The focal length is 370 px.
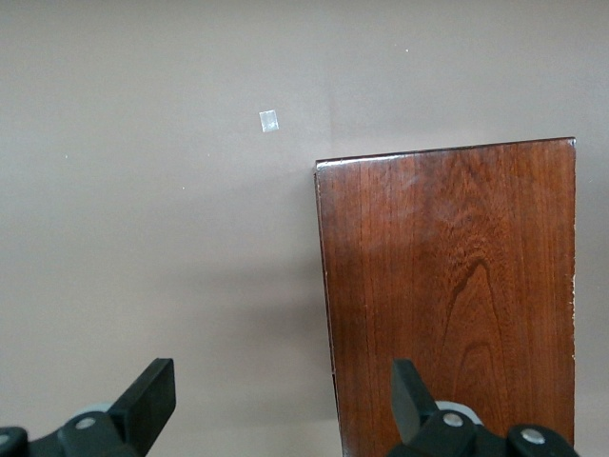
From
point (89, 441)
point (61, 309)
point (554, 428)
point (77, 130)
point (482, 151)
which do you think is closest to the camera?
point (89, 441)

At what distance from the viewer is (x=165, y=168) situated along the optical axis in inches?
22.21

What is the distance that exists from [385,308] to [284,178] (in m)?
0.274

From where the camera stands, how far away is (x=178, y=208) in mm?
572

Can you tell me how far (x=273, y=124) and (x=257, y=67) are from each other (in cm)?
8.6

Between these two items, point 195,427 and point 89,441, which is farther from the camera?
point 195,427

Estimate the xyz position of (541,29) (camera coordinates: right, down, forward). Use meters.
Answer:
(0.349, -0.303, 0.544)

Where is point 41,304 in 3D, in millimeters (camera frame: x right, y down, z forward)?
(-429, 115, 590)

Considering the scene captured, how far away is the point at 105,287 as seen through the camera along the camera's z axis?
58.7 centimetres

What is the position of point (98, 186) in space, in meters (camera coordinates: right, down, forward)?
(-0.323, -0.072, 0.566)

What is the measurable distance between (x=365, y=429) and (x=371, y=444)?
0.018 meters

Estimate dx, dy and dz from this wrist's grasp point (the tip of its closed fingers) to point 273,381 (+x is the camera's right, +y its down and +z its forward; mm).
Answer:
(-46, 184, 446)

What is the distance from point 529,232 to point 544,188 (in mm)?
46

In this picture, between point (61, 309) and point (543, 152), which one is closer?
point (543, 152)

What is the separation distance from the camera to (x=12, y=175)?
0.562 m

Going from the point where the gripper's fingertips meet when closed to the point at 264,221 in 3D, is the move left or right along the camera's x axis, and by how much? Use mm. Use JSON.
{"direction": "left", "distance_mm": 57}

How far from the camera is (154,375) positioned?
0.442 ft

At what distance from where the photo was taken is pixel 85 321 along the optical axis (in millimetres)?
594

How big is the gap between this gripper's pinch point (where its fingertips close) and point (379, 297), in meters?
0.229

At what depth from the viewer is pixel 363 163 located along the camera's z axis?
1.179ft

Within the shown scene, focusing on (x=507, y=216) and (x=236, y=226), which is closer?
(x=507, y=216)

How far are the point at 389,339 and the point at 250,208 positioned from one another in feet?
0.977

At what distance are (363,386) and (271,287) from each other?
24.4cm

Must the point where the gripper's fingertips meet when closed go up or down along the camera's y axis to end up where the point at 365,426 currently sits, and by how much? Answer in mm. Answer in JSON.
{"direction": "down", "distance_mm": 146}

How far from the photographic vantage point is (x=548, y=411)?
39.7 cm

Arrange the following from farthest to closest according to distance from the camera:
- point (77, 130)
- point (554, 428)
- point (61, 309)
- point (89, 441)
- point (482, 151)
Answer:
1. point (61, 309)
2. point (77, 130)
3. point (554, 428)
4. point (482, 151)
5. point (89, 441)

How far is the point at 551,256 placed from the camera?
1.225ft
